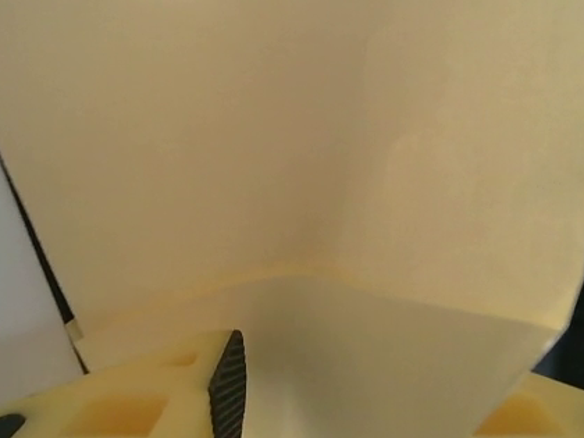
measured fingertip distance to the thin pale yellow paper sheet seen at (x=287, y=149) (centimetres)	4.4
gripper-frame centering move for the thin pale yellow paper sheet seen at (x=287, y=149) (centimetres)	left by 0.5 / up by 2.1
